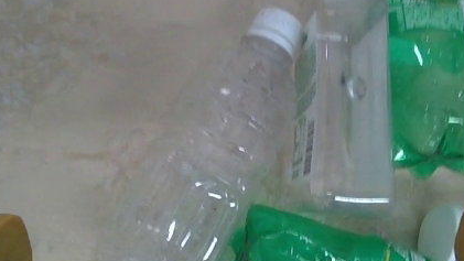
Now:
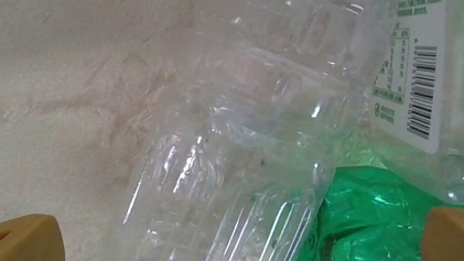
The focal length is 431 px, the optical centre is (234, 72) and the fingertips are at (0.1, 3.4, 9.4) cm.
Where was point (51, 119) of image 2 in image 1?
[75, 166]
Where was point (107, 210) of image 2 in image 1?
[99, 237]
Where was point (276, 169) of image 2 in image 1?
[216, 182]
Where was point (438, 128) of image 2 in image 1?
[314, 166]
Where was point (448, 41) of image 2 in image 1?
[320, 118]
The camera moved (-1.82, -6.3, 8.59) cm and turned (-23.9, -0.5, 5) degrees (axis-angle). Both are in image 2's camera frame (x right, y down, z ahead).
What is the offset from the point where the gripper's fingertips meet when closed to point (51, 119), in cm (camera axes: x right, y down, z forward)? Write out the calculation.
In image 1: (75, 166)
Lens distortion: small
Without the rotation = (75, 166) rotated by (23.9, 0.5, -5) degrees = (82, -3)
Disparity in y = -3 - 119 = -122 px
Pixels from centre = -3 - 72 = -75 px
Depth = (focal length × move down - pixels from centre × move ahead) / disparity = (431 × (-6.3) - (-75) × 8.59) / (-122) = (-2715.3 - (-644.25)) / (-122) = -2071.05 / (-122) = 17.0 cm
Right of the camera = (x - centre x) × depth / focal length = (51 - 234) × 17.0 / 431 = -7.2 cm
Down from the camera = (y - centre y) × depth / focal length = (119 - 72) × 17.0 / 431 = 1.9 cm
From the fingertips = (right, down, depth) - fingertips = (-7.2, 1.9, 17.0) - (0.1, 3.4, 9.4) = (-7.3, -1.5, 7.6) cm
Is that point where the fingertips would close? no
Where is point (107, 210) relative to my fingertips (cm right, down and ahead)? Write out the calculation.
In image 1: (99, 237)
Lens distortion: small
Without the rotation = (99, 237) rotated by (23.9, 0.5, -5) degrees = (119, 60)
Disparity in y = 60 - 210 = -150 px
Pixels from centre = 60 - 72 = -12 px
Depth = (focal length × move down - pixels from centre × move ahead) / disparity = (431 × (-6.3) - (-12) × 8.59) / (-150) = (-2715.3 - (-103.08)) / (-150) = -2612.22 / (-150) = 17.4 cm
Right of the camera = (x - centre x) × depth / focal length = (107 - 234) × 17.4 / 431 = -5.1 cm
Down from the camera = (y - centre y) × depth / focal length = (210 - 72) × 17.4 / 431 = 5.6 cm
From the fingertips = (right, down, depth) - fingertips = (-5.1, 5.6, 17.4) - (0.1, 3.4, 9.4) = (-5.2, 2.2, 8.0) cm
Is that point where the fingertips would close? no
